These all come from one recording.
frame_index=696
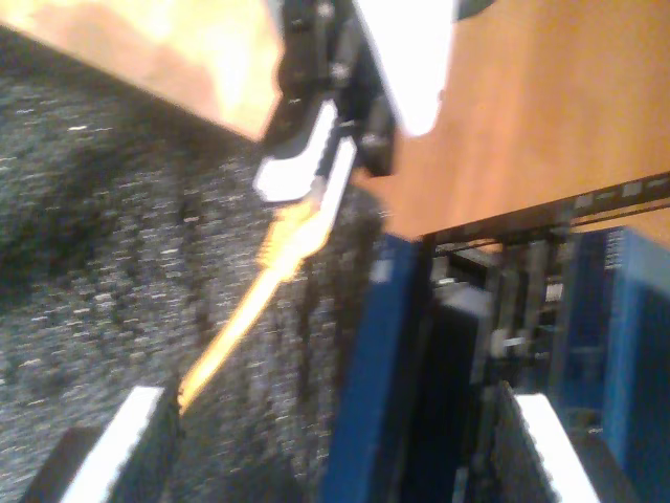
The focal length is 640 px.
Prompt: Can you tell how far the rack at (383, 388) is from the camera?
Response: Roughly 635 mm from the viewpoint.

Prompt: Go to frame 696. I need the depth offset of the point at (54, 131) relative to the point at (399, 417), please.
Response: Approximately -154 mm.

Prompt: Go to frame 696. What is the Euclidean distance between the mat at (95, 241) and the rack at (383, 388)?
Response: Roughly 307 mm.

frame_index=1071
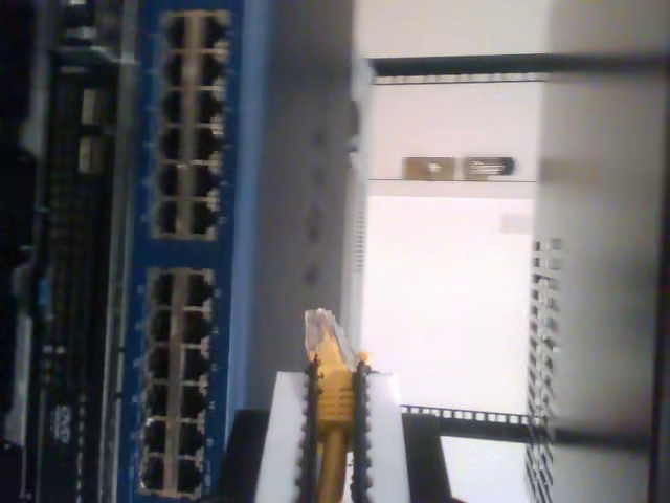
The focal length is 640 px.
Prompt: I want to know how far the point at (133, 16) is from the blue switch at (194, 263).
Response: Straight line: 97 mm.

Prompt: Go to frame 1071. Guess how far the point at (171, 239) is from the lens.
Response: The depth is 246 mm.

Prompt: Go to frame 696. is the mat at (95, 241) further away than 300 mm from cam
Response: yes

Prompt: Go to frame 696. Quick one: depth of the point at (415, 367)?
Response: Estimated at 649 mm.

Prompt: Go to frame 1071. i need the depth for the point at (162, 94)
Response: The depth is 247 mm.

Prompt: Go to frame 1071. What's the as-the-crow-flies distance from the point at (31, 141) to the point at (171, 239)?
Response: Roughly 64 mm in a straight line.

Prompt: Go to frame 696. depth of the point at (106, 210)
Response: The camera is 497 mm from the point at (106, 210).

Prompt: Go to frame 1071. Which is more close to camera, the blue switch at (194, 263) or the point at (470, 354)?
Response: The blue switch at (194, 263) is closer to the camera.

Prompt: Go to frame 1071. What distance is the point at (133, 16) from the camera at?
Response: I'd estimate 246 mm.

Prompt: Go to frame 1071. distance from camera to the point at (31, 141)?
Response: Roughly 245 mm from the viewpoint.

